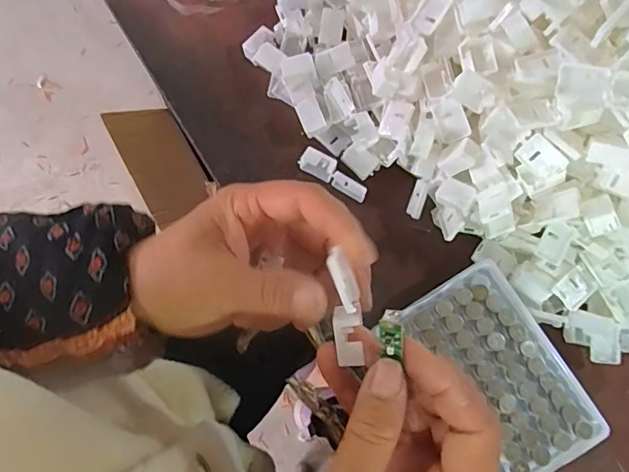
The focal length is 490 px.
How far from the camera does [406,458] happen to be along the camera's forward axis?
0.218 m

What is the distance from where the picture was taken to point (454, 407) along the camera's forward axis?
192mm

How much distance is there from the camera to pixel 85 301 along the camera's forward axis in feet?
0.793

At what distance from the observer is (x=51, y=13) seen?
48.96 inches

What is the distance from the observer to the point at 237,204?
241 millimetres

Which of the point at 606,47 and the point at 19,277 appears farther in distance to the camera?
the point at 606,47

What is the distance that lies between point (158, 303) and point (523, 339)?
0.227 meters

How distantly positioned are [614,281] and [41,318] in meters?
0.347

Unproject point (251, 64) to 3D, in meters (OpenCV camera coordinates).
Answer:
(-0.051, -0.139, 0.394)

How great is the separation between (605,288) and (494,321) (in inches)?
3.11

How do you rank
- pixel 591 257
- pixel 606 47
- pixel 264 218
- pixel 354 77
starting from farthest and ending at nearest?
pixel 354 77 → pixel 591 257 → pixel 606 47 → pixel 264 218

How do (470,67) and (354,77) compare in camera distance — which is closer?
(470,67)

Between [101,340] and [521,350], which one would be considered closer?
[101,340]

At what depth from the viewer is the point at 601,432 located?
0.303m

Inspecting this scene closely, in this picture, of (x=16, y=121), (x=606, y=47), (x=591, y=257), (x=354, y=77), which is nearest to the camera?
(x=606, y=47)

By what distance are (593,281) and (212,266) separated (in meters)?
0.253

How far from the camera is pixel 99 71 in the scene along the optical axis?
3.895ft

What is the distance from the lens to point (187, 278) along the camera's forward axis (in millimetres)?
236

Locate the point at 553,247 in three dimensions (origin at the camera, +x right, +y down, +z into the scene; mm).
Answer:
(156, 8, 319)

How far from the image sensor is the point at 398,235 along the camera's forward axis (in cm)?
36.8

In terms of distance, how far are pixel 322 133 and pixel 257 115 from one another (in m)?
0.056

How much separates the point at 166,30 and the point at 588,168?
1.104ft

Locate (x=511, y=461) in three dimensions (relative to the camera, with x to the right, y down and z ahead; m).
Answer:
(0.119, 0.137, 0.295)
